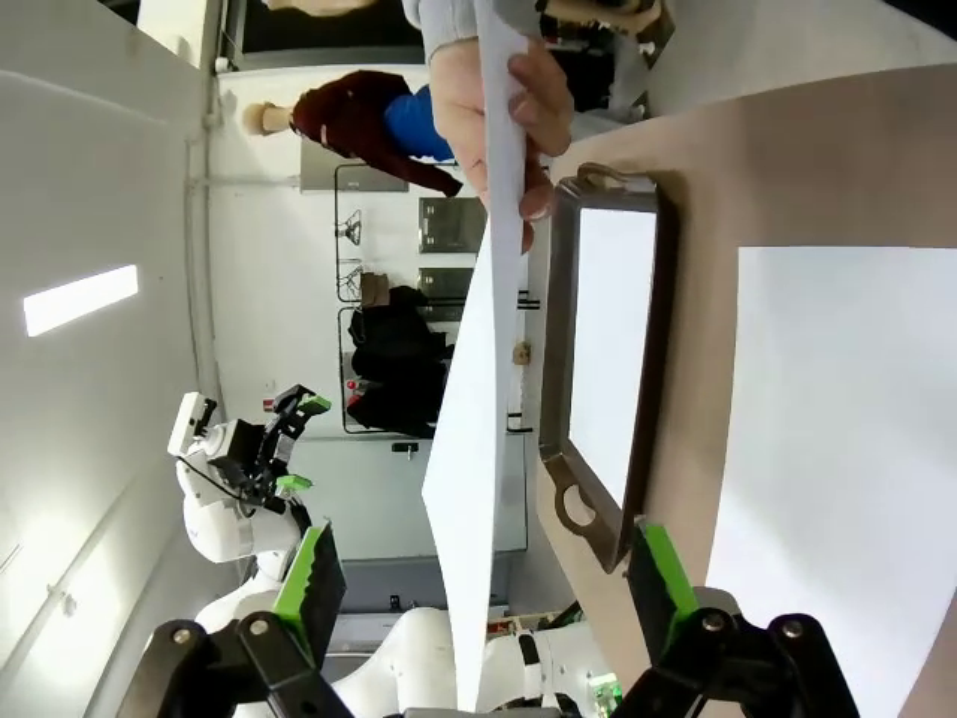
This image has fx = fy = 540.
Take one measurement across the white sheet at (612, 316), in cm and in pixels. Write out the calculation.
Actual size ≈ 29.7 cm
Opposite edges: (604, 486), (618, 211)
Apparent size = √((618 - 604)² + (486 - 211)²) = 275 px
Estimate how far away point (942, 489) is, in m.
0.176
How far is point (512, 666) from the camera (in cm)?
76.0
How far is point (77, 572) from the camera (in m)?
1.868
